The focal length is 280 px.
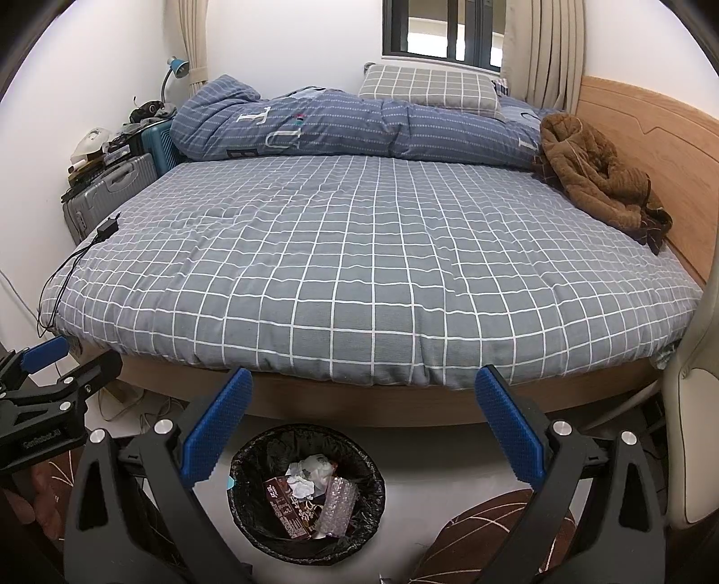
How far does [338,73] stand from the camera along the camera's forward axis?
108.5 cm

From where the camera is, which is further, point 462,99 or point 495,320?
point 462,99

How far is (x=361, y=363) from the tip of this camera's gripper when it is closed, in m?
0.191

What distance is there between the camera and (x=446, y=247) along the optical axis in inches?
17.95

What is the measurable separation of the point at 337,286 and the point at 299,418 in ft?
0.897

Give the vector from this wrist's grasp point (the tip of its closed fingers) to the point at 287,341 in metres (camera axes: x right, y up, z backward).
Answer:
(-0.096, -0.022, -0.191)

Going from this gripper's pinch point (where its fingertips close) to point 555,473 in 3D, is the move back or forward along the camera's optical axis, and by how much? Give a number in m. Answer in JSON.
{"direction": "back", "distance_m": 0.083}

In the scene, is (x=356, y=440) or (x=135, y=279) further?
(x=356, y=440)

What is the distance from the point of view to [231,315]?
0.330 m

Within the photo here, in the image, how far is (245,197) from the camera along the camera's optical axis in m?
0.619

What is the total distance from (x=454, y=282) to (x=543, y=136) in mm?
907

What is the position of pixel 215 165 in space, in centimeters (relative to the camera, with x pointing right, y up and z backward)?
(-61.3, 51.8, -92.6)

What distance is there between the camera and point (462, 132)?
0.844m

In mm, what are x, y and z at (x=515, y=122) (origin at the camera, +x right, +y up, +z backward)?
(620, 706, -865)

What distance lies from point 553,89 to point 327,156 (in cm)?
129.6

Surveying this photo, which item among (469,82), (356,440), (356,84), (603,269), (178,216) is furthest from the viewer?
(356,84)

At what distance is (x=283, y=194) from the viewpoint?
24.66 inches

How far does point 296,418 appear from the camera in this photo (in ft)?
1.531

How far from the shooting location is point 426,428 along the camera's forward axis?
0.691 meters

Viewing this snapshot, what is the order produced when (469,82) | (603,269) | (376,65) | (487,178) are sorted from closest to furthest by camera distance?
(603,269) < (487,178) < (469,82) < (376,65)

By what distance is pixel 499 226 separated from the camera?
0.525 metres

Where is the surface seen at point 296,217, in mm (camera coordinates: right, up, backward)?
(-140, 152, -531)

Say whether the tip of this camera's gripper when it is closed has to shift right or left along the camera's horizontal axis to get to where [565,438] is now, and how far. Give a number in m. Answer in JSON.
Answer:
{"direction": "right", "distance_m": 0.057}

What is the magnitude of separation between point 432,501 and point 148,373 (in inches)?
28.24

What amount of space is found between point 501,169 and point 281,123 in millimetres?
874

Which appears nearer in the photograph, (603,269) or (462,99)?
(603,269)

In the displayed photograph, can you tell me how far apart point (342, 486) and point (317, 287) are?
41.9 centimetres
